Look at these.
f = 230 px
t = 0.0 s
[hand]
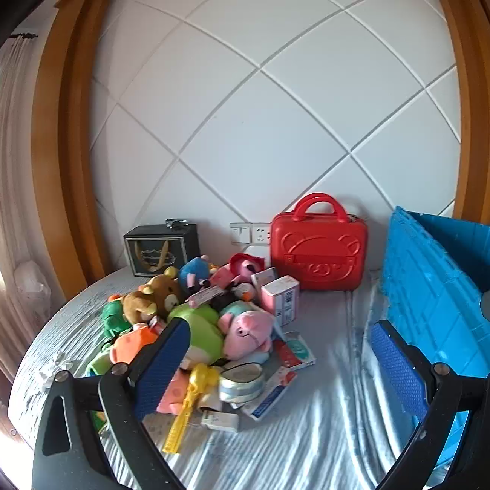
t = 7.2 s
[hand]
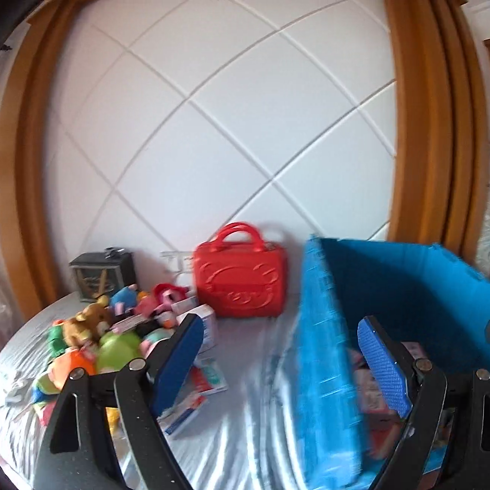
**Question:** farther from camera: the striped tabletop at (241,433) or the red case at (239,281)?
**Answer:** red case

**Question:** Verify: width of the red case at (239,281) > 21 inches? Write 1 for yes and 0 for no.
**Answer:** 0

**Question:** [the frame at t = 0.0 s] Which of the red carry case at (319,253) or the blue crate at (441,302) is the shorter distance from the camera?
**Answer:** blue crate

